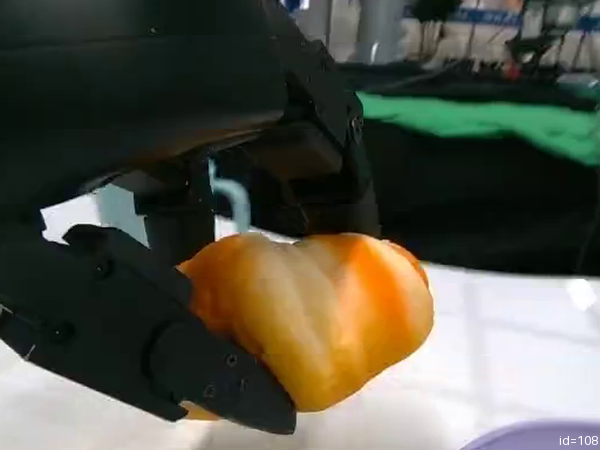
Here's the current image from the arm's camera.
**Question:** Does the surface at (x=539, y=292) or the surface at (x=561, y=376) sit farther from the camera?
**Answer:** The surface at (x=539, y=292)

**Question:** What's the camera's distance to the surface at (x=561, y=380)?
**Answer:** 27.2 centimeters

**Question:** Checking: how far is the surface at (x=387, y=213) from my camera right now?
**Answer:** 59.4 centimeters

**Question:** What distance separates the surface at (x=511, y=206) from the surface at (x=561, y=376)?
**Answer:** 33.6 centimeters

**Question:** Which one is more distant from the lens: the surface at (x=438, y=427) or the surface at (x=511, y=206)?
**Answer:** The surface at (x=511, y=206)

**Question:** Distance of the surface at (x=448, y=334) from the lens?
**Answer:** 31.1 centimeters

